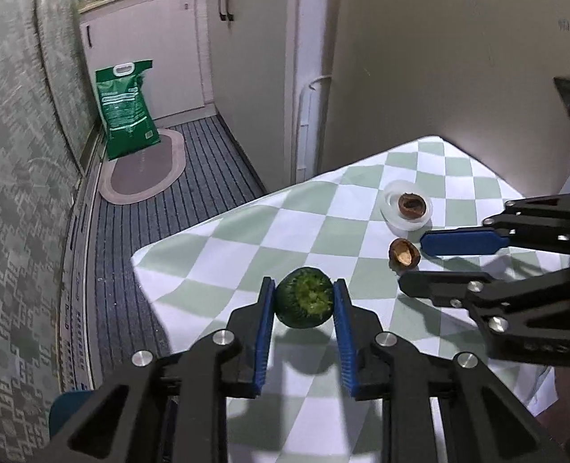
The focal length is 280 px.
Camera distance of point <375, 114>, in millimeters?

around 371 millimeters

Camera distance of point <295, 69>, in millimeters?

around 443 millimeters

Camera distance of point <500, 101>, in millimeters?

around 178 millimeters

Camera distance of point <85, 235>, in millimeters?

around 687 millimeters

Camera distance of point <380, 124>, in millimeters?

around 368 millimeters

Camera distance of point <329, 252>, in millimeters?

around 170 millimeters

